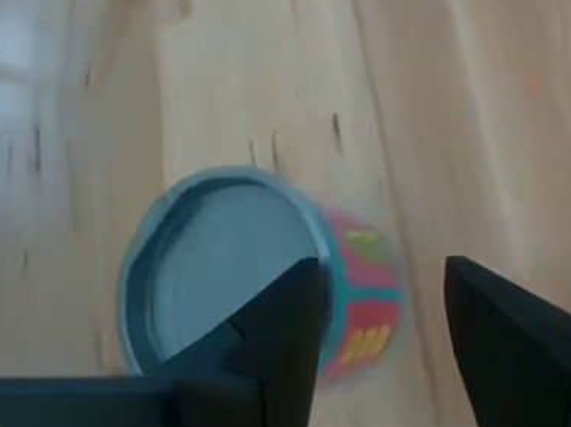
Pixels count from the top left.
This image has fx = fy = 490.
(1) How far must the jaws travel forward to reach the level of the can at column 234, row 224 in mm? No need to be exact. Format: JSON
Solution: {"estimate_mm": 17}
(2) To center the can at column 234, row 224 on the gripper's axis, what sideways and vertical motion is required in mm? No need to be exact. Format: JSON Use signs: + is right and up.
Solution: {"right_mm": -36, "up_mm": 6}
